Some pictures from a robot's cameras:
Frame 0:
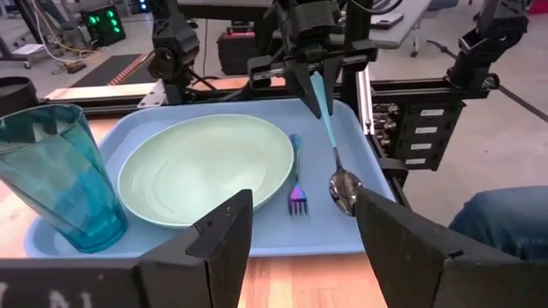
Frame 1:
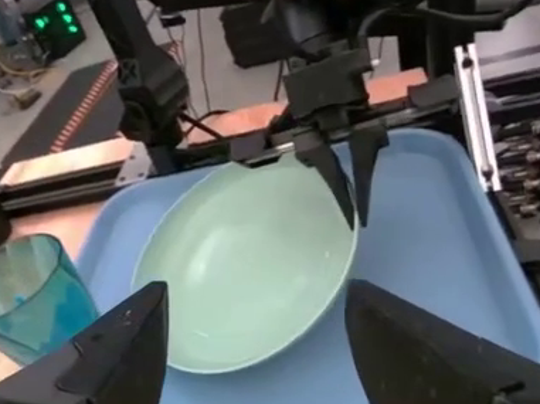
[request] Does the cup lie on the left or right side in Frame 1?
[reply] left
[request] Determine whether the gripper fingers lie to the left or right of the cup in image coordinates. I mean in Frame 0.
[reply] right
